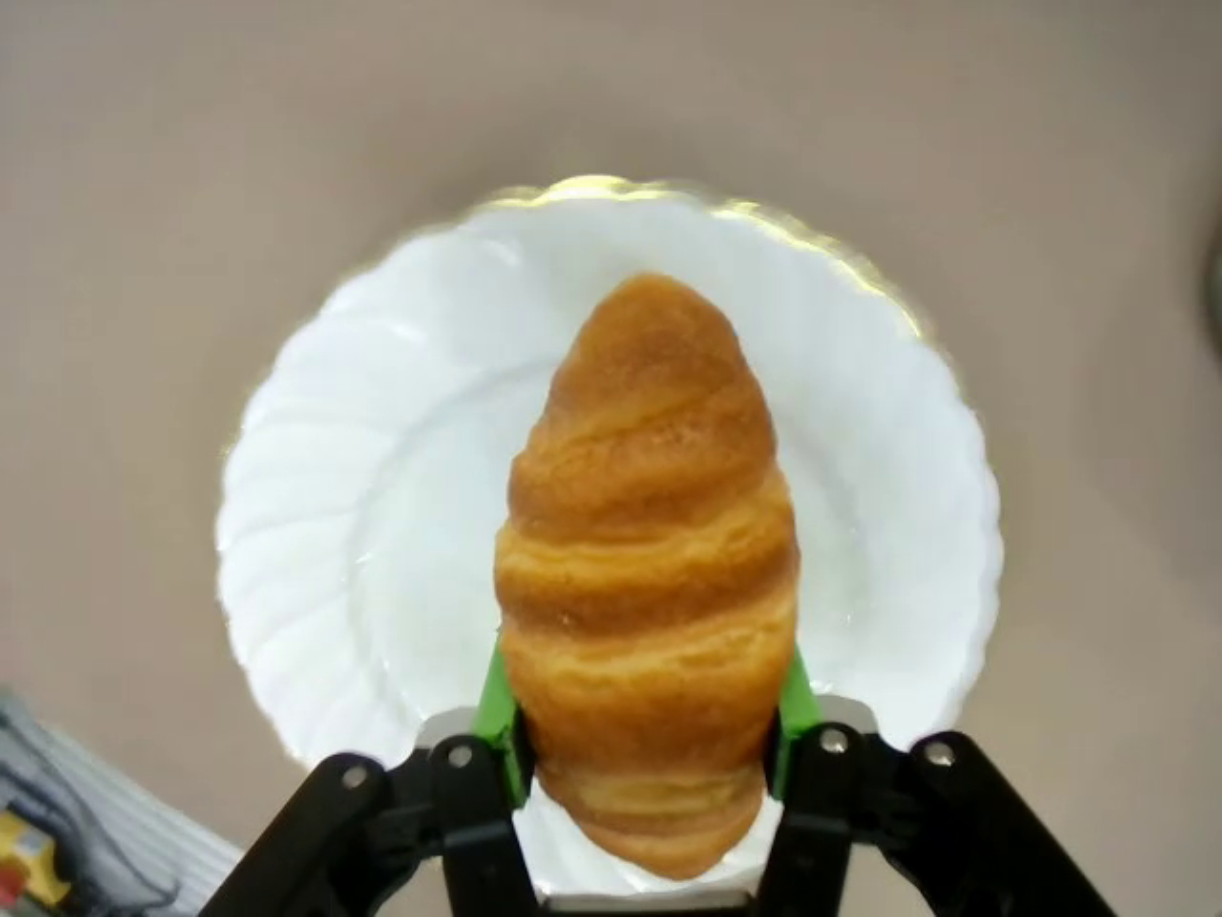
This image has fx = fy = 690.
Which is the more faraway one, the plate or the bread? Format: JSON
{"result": "plate"}
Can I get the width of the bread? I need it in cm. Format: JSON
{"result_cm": 5.0}
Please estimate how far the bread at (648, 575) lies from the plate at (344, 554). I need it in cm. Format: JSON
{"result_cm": 10.9}
